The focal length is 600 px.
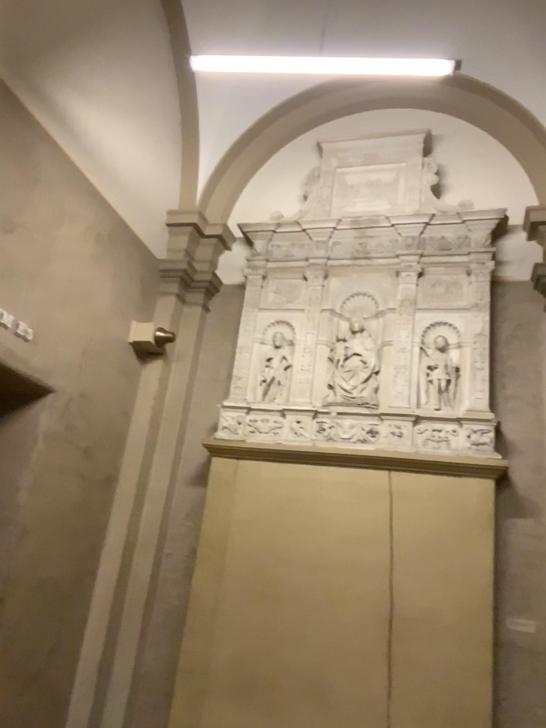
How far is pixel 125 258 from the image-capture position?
16.0 ft

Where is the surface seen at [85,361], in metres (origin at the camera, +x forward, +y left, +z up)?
(4.41, 1.38, 0.01)

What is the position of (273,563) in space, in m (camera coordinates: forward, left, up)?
(4.43, 0.01, -1.48)

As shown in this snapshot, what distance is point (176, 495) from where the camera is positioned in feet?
16.3

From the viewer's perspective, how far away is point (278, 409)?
4.89m

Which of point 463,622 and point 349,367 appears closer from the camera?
point 463,622

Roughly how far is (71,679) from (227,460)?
1892 millimetres

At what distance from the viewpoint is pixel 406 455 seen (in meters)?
4.38

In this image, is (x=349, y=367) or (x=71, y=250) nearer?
(x=71, y=250)

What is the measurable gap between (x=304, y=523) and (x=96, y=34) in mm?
3920

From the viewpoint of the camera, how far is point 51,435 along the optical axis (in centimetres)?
408

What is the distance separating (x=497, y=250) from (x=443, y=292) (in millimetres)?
526

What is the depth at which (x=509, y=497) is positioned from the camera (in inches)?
167

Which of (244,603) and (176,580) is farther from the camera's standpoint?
(176,580)

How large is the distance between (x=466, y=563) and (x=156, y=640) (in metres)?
2.35

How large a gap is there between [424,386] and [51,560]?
2.97m

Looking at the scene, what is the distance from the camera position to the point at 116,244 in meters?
4.75

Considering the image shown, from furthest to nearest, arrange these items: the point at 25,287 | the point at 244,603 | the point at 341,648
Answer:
the point at 244,603, the point at 341,648, the point at 25,287

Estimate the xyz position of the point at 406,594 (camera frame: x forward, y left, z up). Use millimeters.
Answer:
(4113, -906, -1589)

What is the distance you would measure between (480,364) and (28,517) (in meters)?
3.44

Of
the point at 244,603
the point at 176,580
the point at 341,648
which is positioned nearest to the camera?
the point at 341,648

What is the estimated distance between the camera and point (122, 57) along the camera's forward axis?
15.6ft

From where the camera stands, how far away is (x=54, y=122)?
157 inches
